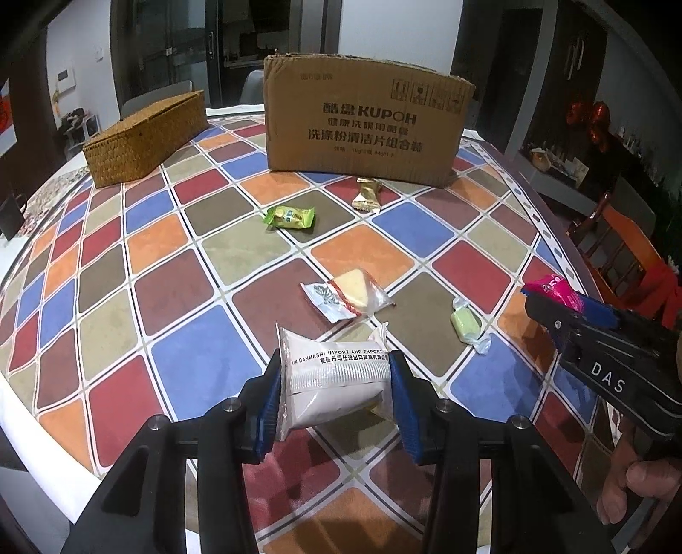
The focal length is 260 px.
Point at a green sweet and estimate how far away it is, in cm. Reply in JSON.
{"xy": [290, 217], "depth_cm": 22.6}
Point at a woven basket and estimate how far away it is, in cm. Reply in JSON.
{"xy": [145, 139], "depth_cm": 27.9}
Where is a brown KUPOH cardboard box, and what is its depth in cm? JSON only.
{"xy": [362, 128], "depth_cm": 25.2}
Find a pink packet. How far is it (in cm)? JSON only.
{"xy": [554, 290], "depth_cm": 13.3}
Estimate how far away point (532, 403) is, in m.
0.14
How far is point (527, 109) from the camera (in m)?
1.51
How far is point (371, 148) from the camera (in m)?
0.27
